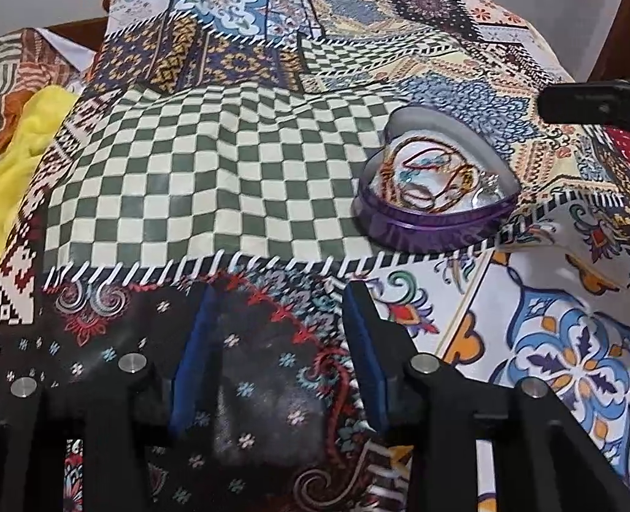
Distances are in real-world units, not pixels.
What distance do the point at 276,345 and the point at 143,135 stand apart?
0.17 meters

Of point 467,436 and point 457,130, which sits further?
point 457,130

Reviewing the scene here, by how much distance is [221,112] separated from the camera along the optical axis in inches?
9.74

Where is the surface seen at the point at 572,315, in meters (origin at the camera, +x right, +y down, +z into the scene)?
(0.129, 0.035, 0.157)

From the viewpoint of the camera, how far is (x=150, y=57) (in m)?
0.32

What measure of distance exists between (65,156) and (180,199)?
137 millimetres

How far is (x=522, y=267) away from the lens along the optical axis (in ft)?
0.64

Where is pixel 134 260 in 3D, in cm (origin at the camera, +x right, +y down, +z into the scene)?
(-9.9, 0.5, 19.2)

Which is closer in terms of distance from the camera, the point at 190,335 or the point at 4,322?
the point at 190,335

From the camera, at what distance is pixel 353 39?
448 mm

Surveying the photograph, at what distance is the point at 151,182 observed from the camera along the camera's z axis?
20.8 centimetres

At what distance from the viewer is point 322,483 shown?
0.13 meters

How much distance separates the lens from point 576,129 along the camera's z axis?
259 mm

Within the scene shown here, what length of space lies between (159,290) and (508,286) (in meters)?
0.19

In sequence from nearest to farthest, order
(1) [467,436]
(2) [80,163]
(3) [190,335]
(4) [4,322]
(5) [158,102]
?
(1) [467,436] → (3) [190,335] → (4) [4,322] → (2) [80,163] → (5) [158,102]

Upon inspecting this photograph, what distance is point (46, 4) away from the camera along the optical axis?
88.5cm

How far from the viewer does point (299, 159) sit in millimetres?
242

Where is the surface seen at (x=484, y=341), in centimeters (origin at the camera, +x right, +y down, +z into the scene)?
(8.7, 4.6, 17.8)

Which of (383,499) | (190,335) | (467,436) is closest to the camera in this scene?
(467,436)

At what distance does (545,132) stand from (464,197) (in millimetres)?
134

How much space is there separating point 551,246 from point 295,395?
0.16 meters

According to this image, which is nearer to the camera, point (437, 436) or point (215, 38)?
point (437, 436)

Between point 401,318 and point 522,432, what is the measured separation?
12.6 centimetres
